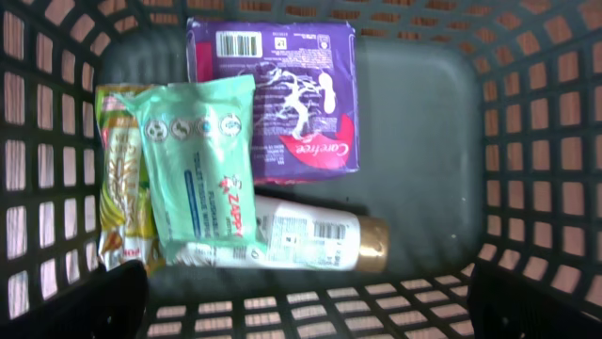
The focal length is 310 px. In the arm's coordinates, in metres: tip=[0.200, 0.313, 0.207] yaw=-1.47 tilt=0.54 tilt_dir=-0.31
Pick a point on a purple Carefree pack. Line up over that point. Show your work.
Purple Carefree pack: pixel (297, 56)
Spot straight below the gripper: (259, 223)
Offset right in the picture ≈ 0.027 m
Offset up in the picture ≈ 0.124 m
Picture right, in the arm's axes = (cos(yaw), sin(yaw)) = (cos(-1.47), sin(-1.47)) = (0.101, -0.995)
Picture up, in the arm's axes = (-sin(yaw), cos(yaw)) = (0.995, 0.101)
Move = offset right * picture right + offset up * picture up = 0.027 * (0.101, -0.995) + 0.124 * (0.995, 0.101) = (0.126, -0.014) m
Target = tip + move = (0.200, 0.313) + (0.126, -0.014) = (0.326, 0.299) m
Length of the move = sqrt(0.126^2 + (-0.014)^2) = 0.127 m
Lined up before moving (within 0.02 m)? 0.127 >= 0.02, so no
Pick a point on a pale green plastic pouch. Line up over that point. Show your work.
Pale green plastic pouch: pixel (193, 116)
Spot straight below the gripper: (259, 223)
Offset right in the picture ≈ -0.044 m
Offset up in the picture ≈ 0.071 m
Picture right, in the arm's axes = (cos(yaw), sin(yaw)) = (cos(-1.47), sin(-1.47)) = (0.101, -0.995)
Picture up, in the arm's axes = (-sin(yaw), cos(yaw)) = (0.995, 0.101)
Move = offset right * picture right + offset up * picture up = -0.044 * (0.101, -0.995) + 0.071 * (0.995, 0.101) = (0.066, 0.051) m
Target = tip + move = (0.200, 0.313) + (0.066, 0.051) = (0.266, 0.364) m
Length of the move = sqrt(0.066^2 + 0.051^2) = 0.083 m
Lined up before moving (within 0.02 m)? 0.083 >= 0.02, so no
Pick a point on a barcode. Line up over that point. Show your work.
Barcode: pixel (239, 43)
Spot straight below the gripper: (259, 223)
Offset right in the picture ≈ -0.016 m
Offset up in the picture ≈ 0.130 m
Picture right, in the arm's axes = (cos(yaw), sin(yaw)) = (cos(-1.47), sin(-1.47)) = (0.101, -0.995)
Picture up, in the arm's axes = (-sin(yaw), cos(yaw)) = (0.995, 0.101)
Move = offset right * picture right + offset up * picture up = -0.016 * (0.101, -0.995) + 0.130 * (0.995, 0.101) = (0.128, 0.029) m
Target = tip + move = (0.200, 0.313) + (0.128, 0.029) = (0.328, 0.342) m
Length of the move = sqrt(0.128^2 + 0.029^2) = 0.131 m
Lined up before moving (within 0.02 m)? 0.131 >= 0.02, so no
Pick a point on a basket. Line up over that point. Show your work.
Basket: pixel (477, 178)
Spot straight below the gripper: (259, 223)
Offset right in the picture ≈ 0.230 m
Offset up in the picture ≈ 0.035 m
Picture right, in the arm's axes = (cos(yaw), sin(yaw)) = (cos(-1.47), sin(-1.47)) = (0.101, -0.995)
Picture up, in the arm's axes = (-sin(yaw), cos(yaw)) = (0.995, 0.101)
Move = offset right * picture right + offset up * picture up = 0.230 * (0.101, -0.995) + 0.035 * (0.995, 0.101) = (0.058, -0.225) m
Target = tip + move = (0.200, 0.313) + (0.058, -0.225) = (0.258, 0.088) m
Length of the move = sqrt(0.058^2 + (-0.225)^2) = 0.232 m
Lined up before moving (within 0.02 m)? 0.232 >= 0.02, so no
